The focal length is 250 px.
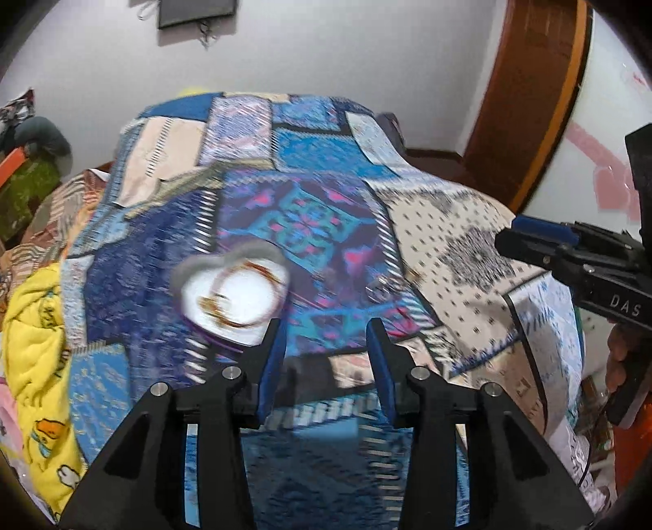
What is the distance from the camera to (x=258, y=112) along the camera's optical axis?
0.57m

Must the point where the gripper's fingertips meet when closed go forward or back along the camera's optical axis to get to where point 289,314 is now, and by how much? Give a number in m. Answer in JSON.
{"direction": "forward", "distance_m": 0.072}

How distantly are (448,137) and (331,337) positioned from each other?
2205mm

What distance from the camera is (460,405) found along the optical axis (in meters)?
0.06

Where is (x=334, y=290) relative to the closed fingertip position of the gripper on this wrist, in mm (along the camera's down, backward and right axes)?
(-9, -98, 7)

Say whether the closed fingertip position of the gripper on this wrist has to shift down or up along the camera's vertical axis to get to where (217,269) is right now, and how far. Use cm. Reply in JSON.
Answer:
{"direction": "up", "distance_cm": 2.9}

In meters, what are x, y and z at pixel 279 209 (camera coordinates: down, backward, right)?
(-0.059, -0.271, -0.053)

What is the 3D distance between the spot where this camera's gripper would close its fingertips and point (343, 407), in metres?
0.07

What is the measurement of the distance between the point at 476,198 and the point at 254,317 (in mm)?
373

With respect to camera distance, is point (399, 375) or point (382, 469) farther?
point (382, 469)

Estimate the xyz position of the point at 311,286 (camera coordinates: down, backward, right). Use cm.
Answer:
(2.2, -22.6, -1.5)

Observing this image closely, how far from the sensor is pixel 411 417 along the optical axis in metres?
0.06

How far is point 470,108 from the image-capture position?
1569mm

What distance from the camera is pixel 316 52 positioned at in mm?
1019

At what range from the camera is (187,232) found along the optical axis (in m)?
0.23

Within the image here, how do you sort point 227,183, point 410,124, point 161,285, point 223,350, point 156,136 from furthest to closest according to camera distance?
point 410,124 > point 156,136 > point 227,183 > point 161,285 > point 223,350

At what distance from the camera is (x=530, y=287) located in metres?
0.21

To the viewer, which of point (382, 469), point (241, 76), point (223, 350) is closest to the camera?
point (382, 469)

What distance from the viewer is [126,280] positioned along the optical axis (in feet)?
0.63

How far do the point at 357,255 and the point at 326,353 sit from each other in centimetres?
11.1

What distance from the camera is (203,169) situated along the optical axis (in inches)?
16.21

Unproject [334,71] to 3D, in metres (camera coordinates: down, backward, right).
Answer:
(-1.106, -1.140, 0.040)

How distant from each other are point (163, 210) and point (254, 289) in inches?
6.73

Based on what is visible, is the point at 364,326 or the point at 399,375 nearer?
the point at 399,375

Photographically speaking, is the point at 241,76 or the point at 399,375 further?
the point at 241,76

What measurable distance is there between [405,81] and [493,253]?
5.284 ft

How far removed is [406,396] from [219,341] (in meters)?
0.13
